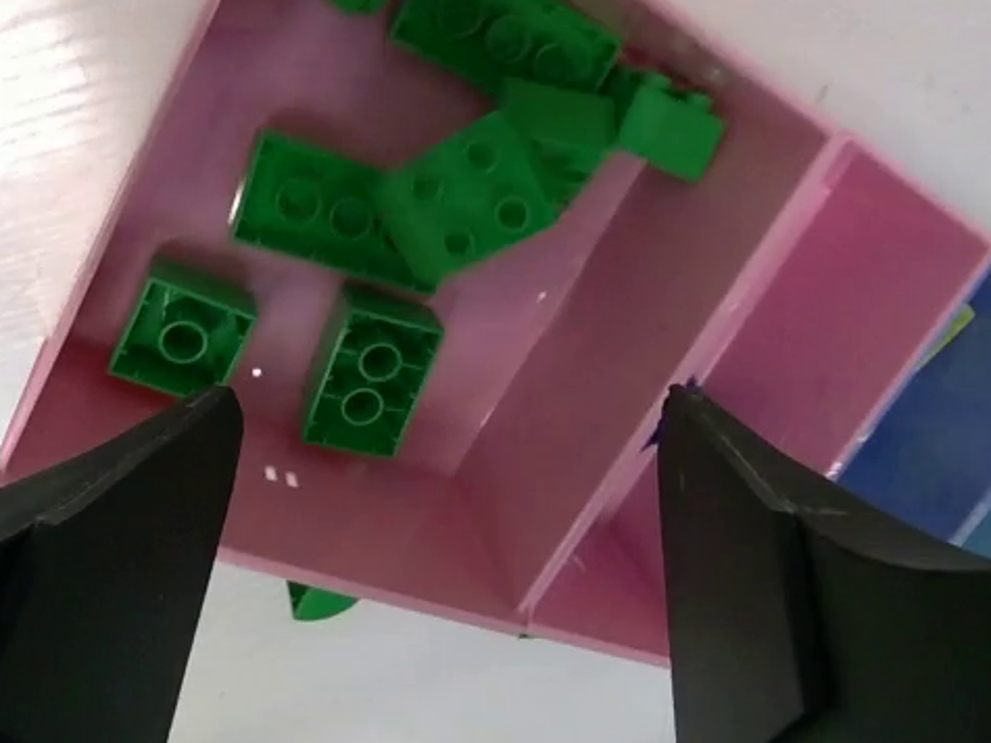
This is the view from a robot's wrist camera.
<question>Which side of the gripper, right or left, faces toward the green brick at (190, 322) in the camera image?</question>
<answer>Left.</answer>
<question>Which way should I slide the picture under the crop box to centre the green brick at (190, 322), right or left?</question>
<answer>Right.</answer>
